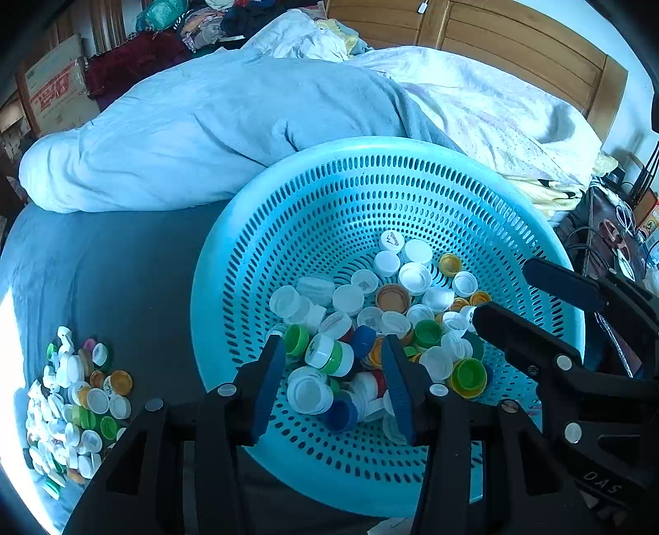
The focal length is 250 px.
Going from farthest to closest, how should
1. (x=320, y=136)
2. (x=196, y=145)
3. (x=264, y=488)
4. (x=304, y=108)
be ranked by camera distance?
(x=196, y=145)
(x=304, y=108)
(x=320, y=136)
(x=264, y=488)

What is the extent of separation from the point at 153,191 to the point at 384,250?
0.404 m

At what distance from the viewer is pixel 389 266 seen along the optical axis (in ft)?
0.963

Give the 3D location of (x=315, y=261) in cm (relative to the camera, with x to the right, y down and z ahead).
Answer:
(-1.8, -2.1, 30.6)

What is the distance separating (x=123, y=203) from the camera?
0.360 meters

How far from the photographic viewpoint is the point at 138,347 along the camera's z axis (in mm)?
246

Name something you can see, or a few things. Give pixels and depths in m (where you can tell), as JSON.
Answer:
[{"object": "turquoise perforated basket", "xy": [330, 198], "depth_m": 0.291}, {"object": "rolled light-blue duvet", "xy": [214, 136], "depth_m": 0.360}, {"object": "wooden headboard", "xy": [515, 50]}]

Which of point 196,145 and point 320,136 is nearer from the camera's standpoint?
point 320,136

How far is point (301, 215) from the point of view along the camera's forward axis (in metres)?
0.279

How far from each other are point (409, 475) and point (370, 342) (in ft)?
0.401

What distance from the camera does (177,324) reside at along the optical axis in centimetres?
26.8

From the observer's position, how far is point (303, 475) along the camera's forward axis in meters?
0.113

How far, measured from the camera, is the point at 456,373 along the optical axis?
203 mm

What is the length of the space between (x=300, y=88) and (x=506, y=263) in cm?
45.0

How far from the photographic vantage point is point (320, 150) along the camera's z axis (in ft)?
0.829

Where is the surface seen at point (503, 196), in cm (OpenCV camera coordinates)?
(20.3, -9.7, 23.5)

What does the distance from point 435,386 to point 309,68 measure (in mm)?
578

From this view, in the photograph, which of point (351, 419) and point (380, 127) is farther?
point (380, 127)
